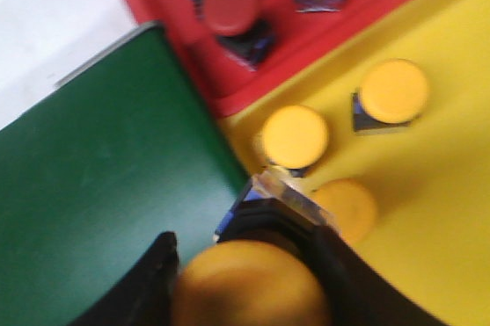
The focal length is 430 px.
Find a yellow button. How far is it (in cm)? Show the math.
Position in the image: (395, 89)
Endpoints: (376, 119), (413, 64)
Size in the image = sqrt((413 - 376)^2 + (119 - 64)^2) = 66 px
Actual size ≈ 3.8 cm
Depth = focal length * actual size / size in the image = 430 * 3.8 / 66 = 24.8 cm
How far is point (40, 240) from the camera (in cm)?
27.5
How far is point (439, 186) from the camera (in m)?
0.302
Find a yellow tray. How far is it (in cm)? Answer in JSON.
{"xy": [446, 177], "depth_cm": 30.2}
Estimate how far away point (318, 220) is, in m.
0.124
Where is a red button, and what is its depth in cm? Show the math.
Position in the image: (230, 3)
Endpoints: (203, 7), (259, 7)
Size in the image = 259 - 203 = 56 px
Actual size ≈ 3.5 cm
Depth = focal length * actual size / size in the image = 430 * 3.5 / 56 = 26.9 cm
